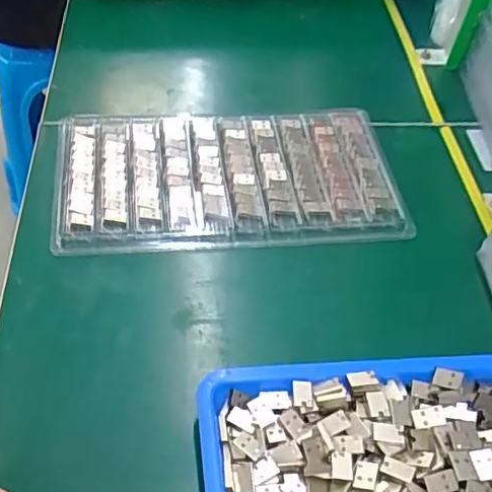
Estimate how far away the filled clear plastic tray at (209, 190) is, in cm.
50.6
